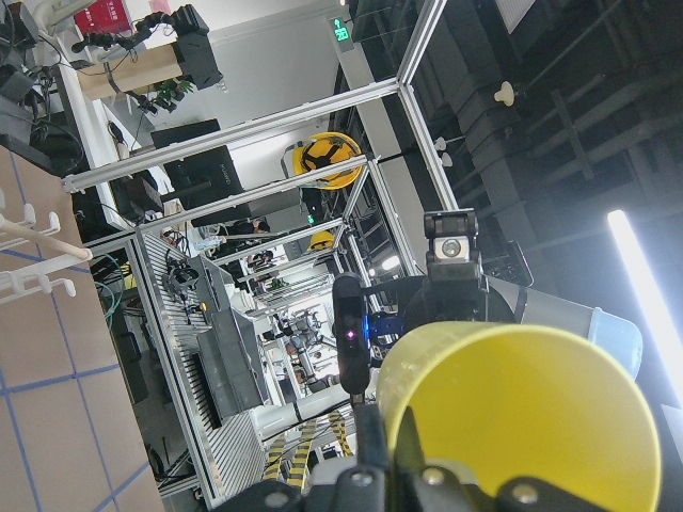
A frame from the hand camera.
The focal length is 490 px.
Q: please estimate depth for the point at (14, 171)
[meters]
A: 0.991 m or so.
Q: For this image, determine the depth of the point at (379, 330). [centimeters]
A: I'd estimate 34.0 cm.
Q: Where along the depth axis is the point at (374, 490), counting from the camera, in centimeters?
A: Looks like 10.9 cm.
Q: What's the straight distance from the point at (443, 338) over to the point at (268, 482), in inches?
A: It comes to 2.7 in.
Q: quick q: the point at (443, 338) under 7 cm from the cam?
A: nope
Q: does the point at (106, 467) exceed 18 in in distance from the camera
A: yep
